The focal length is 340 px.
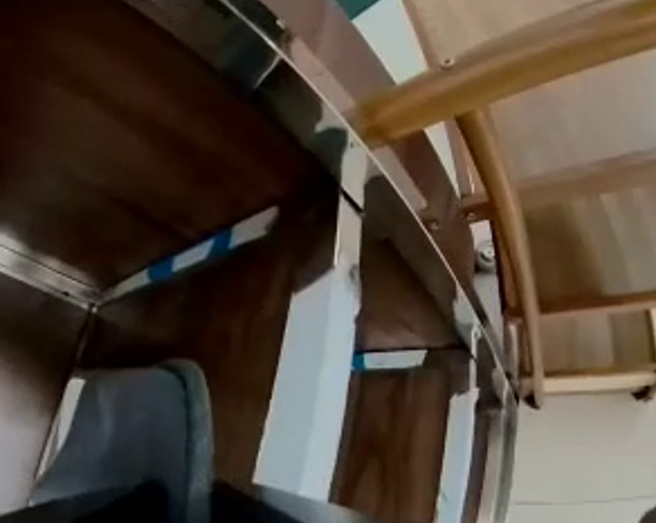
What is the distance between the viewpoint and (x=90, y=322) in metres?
0.364

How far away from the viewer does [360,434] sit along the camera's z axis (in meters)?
0.414

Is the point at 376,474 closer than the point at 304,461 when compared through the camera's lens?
No

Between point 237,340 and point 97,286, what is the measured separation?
0.996ft

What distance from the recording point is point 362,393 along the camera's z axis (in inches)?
17.49

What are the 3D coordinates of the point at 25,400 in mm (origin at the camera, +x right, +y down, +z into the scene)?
(-353, 163, 272)

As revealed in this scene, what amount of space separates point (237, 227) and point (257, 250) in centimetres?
3.7

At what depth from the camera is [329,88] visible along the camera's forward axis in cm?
14.9

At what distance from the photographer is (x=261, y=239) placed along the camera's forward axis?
0.708ft

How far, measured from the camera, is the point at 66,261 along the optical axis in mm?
321

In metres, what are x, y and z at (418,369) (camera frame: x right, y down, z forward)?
(0.116, 0.127, 0.423)

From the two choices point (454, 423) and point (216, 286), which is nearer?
point (216, 286)

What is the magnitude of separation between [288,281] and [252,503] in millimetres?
120

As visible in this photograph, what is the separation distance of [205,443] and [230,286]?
134 millimetres

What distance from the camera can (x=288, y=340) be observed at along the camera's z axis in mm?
162

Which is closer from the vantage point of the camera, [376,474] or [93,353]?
[93,353]

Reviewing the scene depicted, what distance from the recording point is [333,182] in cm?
19.6
